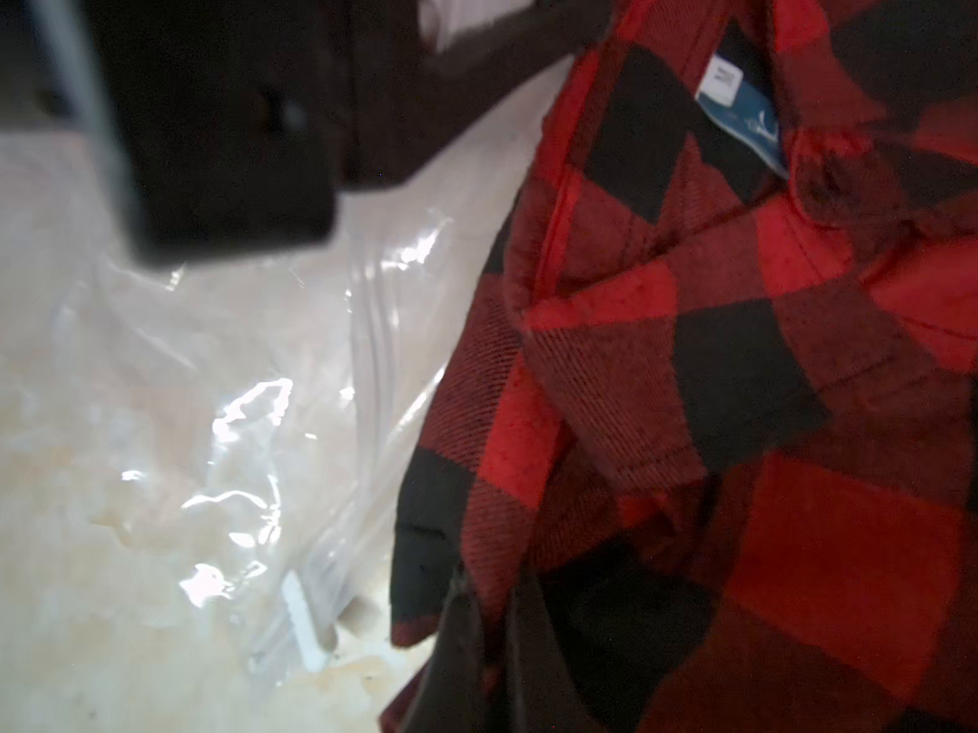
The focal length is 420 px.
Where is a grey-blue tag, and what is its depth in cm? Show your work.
Position in the image: (739, 108)
Opposite edges: (731, 135), (768, 99)
Size in pixels = sqrt((768 - 731)**2 + (135 - 99)**2) = 52 px
True size ~ 1.4 cm
Distance = focal length * true size / size in pixels = 420 * 1.4 / 52 = 11.3 cm
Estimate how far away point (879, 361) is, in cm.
10.3
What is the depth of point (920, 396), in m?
0.104
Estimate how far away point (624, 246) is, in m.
0.102
